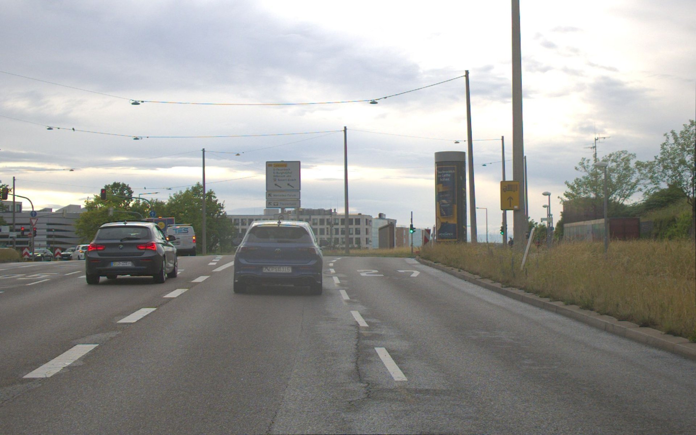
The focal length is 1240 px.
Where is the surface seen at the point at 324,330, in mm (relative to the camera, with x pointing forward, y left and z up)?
(15635, 264, -1462)

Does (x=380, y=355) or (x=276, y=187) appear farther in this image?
(x=276, y=187)

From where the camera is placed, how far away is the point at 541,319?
17928 millimetres

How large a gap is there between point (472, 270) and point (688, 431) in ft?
77.6

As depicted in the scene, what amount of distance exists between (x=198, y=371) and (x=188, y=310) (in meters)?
7.03

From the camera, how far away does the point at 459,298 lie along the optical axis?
2235 cm

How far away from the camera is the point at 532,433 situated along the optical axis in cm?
825

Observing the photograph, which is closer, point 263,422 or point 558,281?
point 263,422

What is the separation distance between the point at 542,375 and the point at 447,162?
4664 centimetres

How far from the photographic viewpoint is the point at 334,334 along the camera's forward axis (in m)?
15.1

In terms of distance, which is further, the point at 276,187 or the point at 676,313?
the point at 276,187

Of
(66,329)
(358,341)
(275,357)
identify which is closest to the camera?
(275,357)

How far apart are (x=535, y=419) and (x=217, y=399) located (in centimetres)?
246

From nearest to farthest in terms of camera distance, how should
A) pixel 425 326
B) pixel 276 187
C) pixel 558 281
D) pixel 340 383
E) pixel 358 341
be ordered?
pixel 340 383
pixel 358 341
pixel 425 326
pixel 558 281
pixel 276 187

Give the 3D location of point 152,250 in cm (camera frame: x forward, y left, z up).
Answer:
(2726, 425, -81)

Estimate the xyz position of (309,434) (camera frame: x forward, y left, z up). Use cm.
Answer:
(813, 24, -144)

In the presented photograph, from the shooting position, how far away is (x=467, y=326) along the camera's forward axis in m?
16.5

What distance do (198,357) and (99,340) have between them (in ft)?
6.80

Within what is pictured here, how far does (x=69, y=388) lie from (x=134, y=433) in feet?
6.92

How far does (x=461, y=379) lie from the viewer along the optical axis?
10.9 meters

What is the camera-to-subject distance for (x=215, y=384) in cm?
1054

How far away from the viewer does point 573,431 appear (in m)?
8.39

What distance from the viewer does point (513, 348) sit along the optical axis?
1366 centimetres
